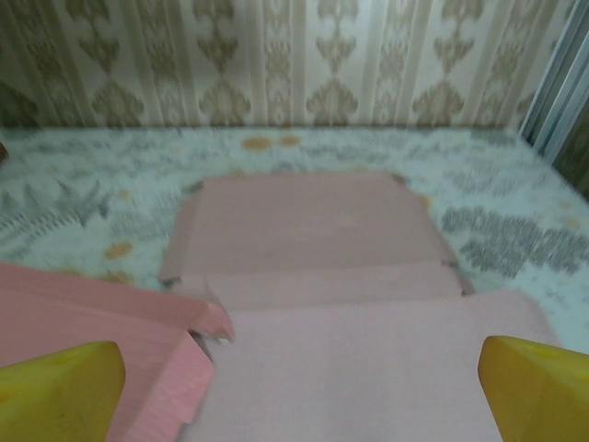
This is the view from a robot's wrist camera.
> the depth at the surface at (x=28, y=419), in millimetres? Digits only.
63
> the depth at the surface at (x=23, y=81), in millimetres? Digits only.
450
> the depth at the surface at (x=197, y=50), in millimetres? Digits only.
431
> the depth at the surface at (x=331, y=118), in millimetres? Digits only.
488
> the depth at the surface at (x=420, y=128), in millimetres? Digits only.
483
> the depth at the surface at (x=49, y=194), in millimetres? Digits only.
364
